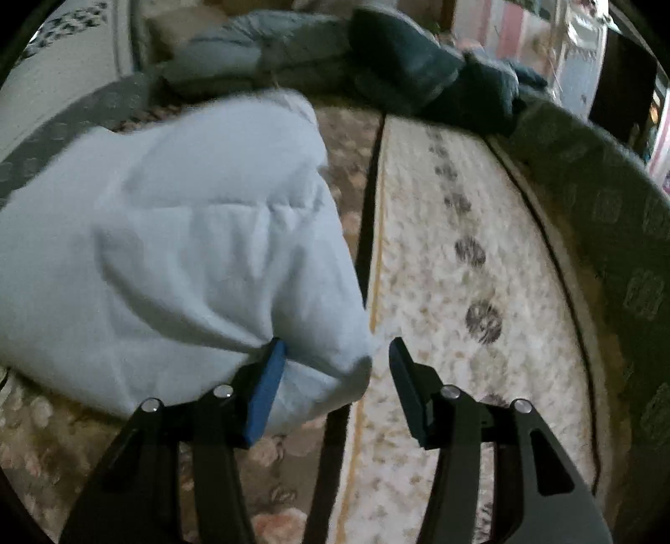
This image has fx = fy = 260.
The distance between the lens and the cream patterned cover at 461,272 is 26.9 centimetres.
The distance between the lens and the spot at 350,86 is 69.9 centimetres.
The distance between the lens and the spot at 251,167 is 12.2 centimetres.
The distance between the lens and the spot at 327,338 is 10.9 centimetres.
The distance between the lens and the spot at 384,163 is 40.6 centimetres.
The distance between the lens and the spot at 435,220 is 32.2 centimetres.
